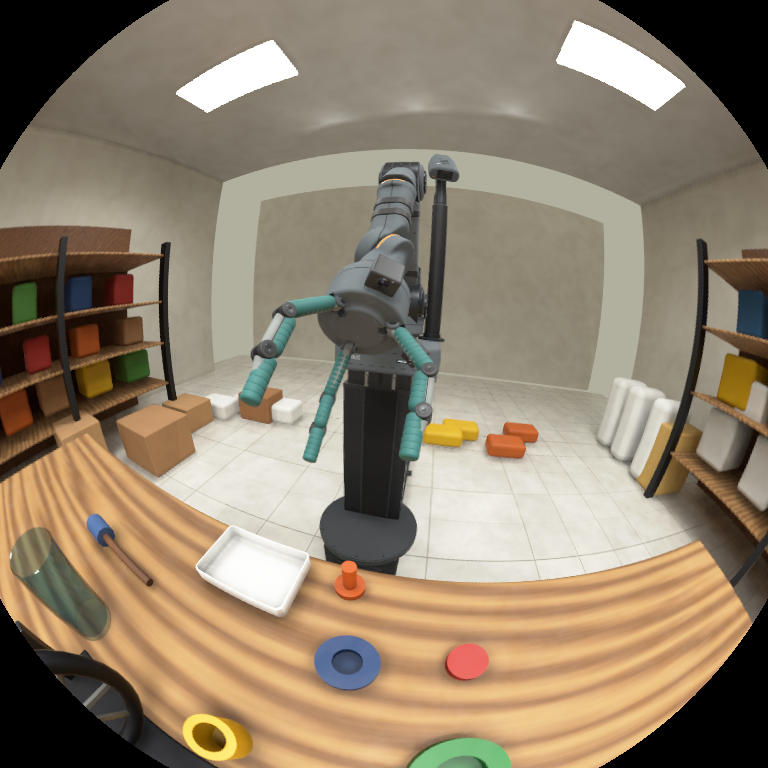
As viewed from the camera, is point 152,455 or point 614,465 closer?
point 152,455

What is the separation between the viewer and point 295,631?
0.219 m

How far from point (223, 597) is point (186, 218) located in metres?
4.616

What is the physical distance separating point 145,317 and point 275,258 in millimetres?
3119

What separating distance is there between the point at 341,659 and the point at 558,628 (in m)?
0.296

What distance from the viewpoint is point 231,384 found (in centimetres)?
346.7

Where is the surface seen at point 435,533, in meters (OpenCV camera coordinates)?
(0.286, 0.830, 1.294)

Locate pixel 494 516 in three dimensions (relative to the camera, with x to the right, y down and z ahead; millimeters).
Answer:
(686, 822, 1407)

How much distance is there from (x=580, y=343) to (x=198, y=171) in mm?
7493

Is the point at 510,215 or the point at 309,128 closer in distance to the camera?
the point at 309,128

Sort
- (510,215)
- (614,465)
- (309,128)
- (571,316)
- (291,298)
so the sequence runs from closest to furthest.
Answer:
(614,465), (309,128), (510,215), (571,316), (291,298)

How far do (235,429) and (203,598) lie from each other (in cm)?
232.7

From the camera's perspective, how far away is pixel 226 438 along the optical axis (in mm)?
2057

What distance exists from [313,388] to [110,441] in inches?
105.43

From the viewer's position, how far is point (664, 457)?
3.888ft

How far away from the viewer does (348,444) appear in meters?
1.022

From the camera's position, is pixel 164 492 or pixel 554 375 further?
pixel 554 375

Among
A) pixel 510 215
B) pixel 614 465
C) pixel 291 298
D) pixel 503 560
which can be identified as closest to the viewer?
pixel 503 560

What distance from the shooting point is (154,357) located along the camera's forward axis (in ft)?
8.933

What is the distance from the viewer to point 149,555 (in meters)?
0.250

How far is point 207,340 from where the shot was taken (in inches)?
149.02

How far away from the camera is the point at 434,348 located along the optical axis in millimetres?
686

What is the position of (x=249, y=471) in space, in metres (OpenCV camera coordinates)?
(-0.972, 0.632, 1.678)
